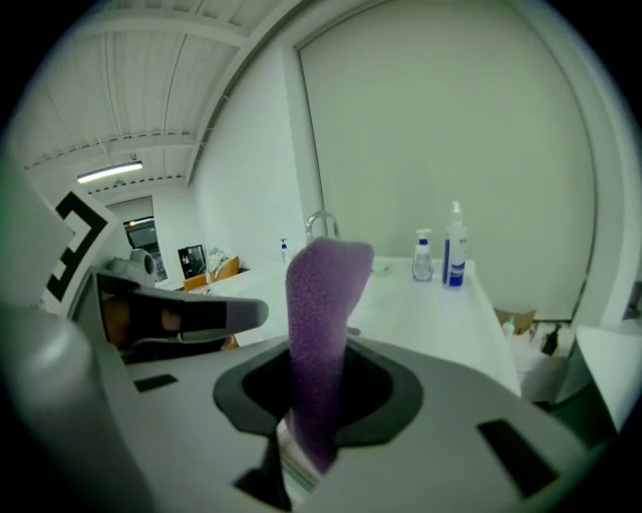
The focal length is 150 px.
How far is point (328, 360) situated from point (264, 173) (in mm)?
1173

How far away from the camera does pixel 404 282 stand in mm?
472

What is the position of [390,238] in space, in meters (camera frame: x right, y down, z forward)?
(0.352, -0.102, 0.743)

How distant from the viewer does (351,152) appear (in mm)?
727

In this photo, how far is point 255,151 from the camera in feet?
3.161

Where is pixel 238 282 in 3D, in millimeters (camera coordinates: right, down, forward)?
(-407, 113, 673)

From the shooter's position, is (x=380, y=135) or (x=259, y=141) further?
(x=259, y=141)

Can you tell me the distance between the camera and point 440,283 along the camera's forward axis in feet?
1.332

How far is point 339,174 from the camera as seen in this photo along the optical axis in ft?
2.660

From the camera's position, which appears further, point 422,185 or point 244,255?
point 244,255

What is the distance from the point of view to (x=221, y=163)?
1.417m

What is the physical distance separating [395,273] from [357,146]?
0.683m

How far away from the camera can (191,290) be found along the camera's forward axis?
73.44 inches

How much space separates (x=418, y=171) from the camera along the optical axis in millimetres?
571

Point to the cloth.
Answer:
(323, 312)

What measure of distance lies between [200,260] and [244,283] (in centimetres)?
347.8

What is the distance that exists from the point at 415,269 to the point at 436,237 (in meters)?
0.308

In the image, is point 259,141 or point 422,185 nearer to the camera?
point 422,185
